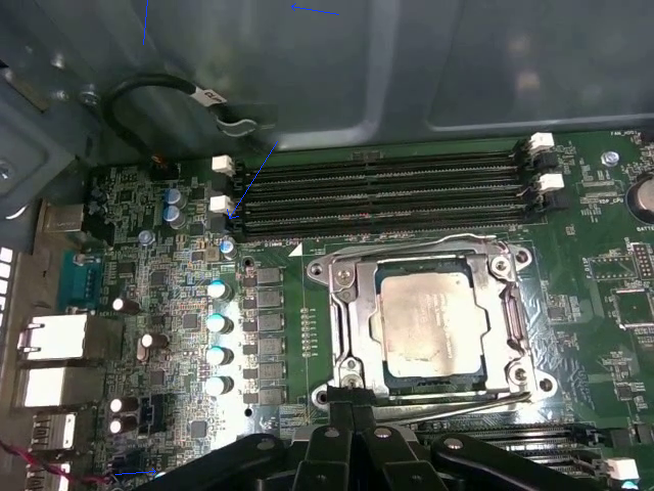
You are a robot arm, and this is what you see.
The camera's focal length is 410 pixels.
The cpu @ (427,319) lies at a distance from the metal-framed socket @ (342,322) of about 1.4 in.
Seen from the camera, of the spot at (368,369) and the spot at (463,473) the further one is the spot at (368,369).
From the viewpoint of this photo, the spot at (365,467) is 4.1 in away.
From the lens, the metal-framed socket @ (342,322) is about 7.1 in away.
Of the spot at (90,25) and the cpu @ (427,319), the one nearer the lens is the spot at (90,25).
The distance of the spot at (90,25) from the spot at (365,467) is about 6.3 in.
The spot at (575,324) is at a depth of 7.0 in.
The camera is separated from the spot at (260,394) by 6.8 in.
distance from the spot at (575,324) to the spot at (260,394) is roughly 5.6 in
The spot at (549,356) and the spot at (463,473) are 3.8 in apart.
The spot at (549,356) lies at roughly 6.9 in from the camera.
